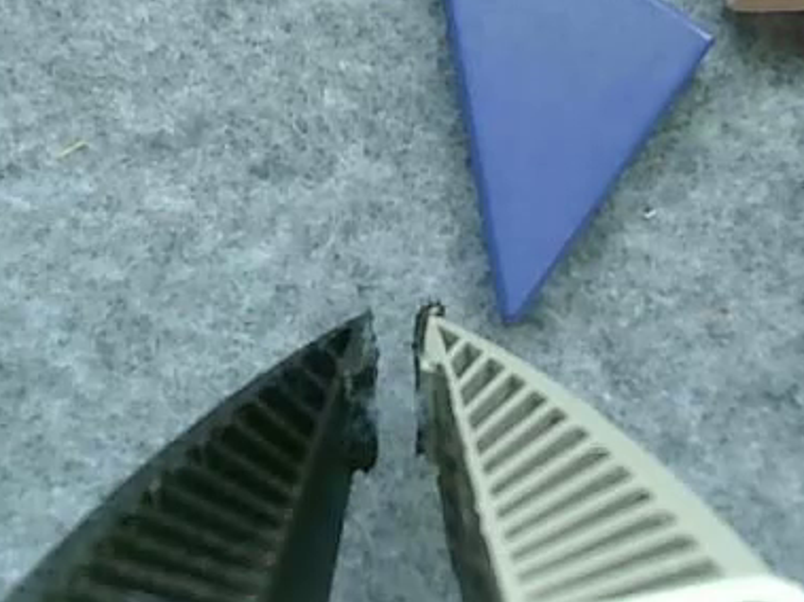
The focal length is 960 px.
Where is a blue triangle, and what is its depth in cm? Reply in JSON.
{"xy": [578, 60], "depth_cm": 12.6}
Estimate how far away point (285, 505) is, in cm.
9.4
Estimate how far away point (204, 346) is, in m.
0.135
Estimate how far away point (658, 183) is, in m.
0.133
